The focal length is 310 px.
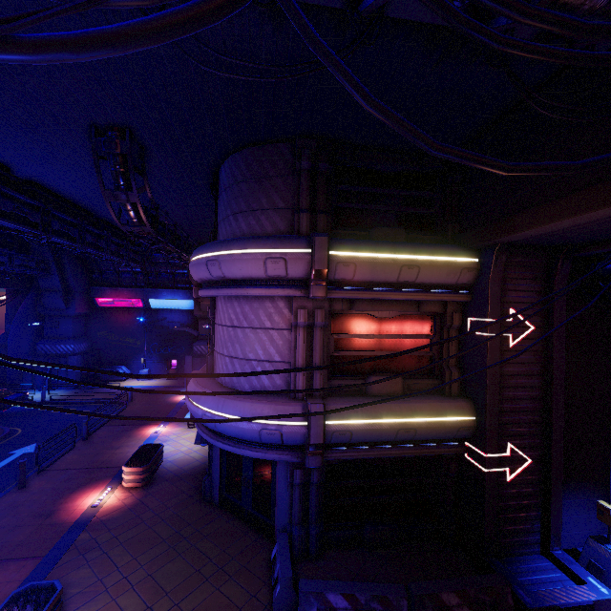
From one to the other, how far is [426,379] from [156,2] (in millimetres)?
10275

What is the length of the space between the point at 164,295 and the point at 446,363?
88.2 ft

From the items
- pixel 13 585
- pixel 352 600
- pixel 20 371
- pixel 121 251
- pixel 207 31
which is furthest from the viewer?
pixel 20 371

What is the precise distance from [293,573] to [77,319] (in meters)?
28.7

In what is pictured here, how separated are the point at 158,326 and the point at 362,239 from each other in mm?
26873

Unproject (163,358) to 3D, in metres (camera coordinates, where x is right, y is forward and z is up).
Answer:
(-14.17, 30.53, -5.30)

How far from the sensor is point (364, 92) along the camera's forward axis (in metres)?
3.04

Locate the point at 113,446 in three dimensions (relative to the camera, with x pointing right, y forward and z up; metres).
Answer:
(-9.91, 15.74, -7.26)

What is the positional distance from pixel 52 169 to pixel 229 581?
15.8 meters

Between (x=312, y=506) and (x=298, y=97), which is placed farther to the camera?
(x=312, y=506)

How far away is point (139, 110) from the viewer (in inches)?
330

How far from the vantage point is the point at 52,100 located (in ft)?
26.5

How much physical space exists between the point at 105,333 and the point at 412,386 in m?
30.4

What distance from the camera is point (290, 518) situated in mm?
9164

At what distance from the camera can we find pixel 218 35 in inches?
237

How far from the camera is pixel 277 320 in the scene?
9344 mm

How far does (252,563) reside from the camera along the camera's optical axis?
876 centimetres

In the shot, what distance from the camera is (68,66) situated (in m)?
6.88

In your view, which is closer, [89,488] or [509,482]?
[509,482]

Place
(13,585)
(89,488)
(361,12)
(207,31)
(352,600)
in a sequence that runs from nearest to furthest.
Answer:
(361,12)
(207,31)
(352,600)
(13,585)
(89,488)

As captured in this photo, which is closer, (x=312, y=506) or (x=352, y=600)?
(x=352, y=600)

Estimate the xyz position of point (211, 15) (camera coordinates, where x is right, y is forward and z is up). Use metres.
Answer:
(-0.84, 2.73, 2.59)

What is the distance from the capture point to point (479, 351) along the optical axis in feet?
29.4
